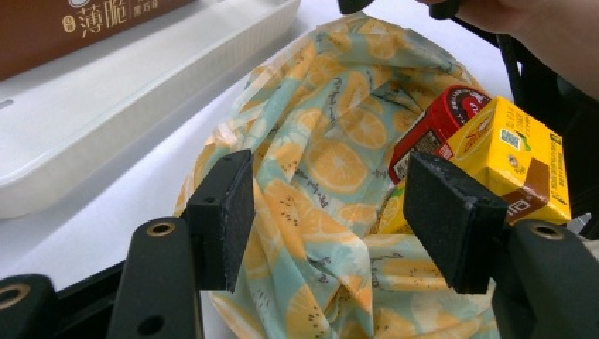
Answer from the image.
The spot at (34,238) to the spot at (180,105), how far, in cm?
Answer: Roughly 11.3 cm
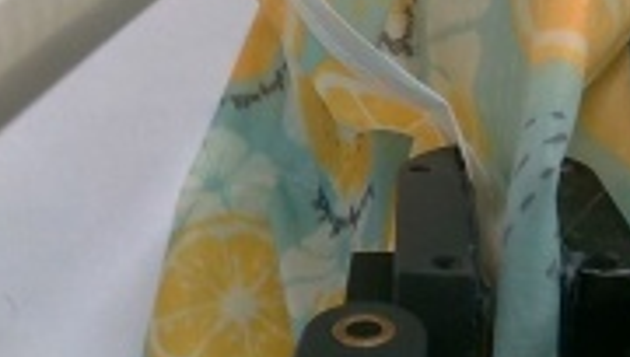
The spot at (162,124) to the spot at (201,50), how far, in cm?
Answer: Roughly 3.3 cm
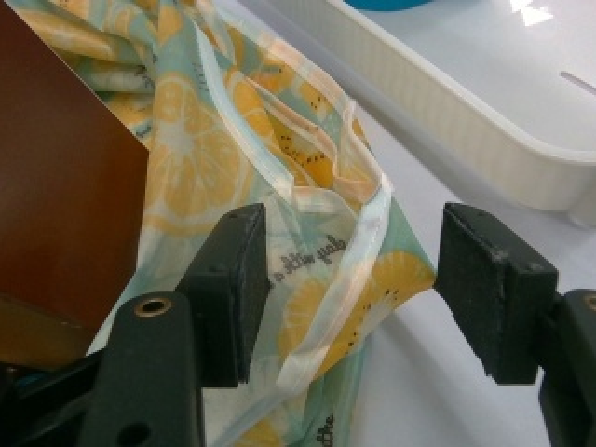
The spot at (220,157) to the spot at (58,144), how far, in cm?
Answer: Roughly 4.2 cm
